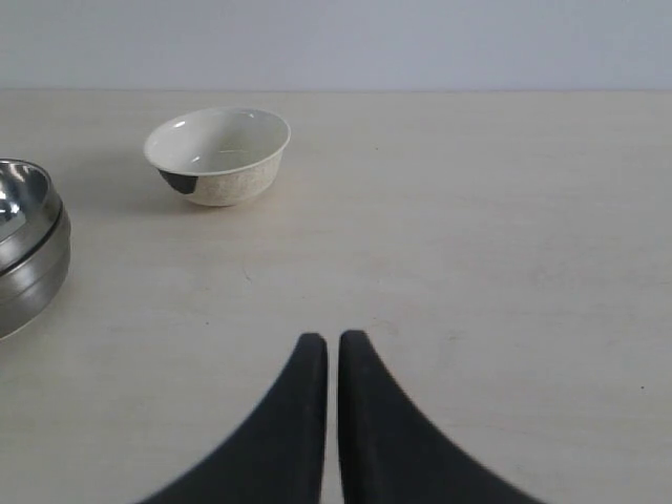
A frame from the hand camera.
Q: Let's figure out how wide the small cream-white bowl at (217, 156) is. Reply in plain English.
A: A grasp on the small cream-white bowl at (217, 156) requires a jaw opening of about 112 millimeters.
